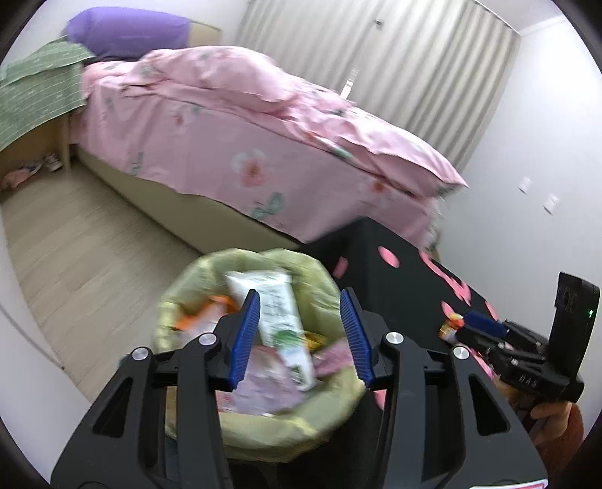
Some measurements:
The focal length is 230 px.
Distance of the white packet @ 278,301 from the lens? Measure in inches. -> about 10.2 in
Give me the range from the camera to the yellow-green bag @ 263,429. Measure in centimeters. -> about 13.3 cm
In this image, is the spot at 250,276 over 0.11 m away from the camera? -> yes
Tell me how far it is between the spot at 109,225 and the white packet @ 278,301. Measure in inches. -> about 37.6 in
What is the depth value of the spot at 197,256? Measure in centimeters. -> about 85.2 cm
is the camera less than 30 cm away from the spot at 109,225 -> no
